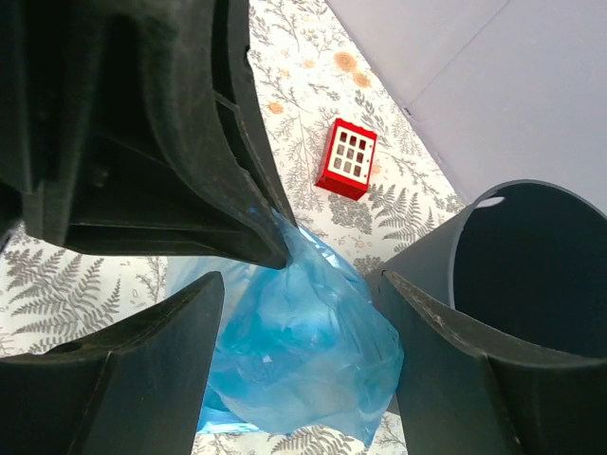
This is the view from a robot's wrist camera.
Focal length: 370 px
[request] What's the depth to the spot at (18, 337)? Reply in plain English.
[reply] The camera is 345 mm from the spot at (18, 337).
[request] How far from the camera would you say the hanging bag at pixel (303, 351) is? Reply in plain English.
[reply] Looks like 142 mm.
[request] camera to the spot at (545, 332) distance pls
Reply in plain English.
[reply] It's 346 mm away.
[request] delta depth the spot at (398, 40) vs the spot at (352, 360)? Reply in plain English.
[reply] Depth difference is 428 mm.
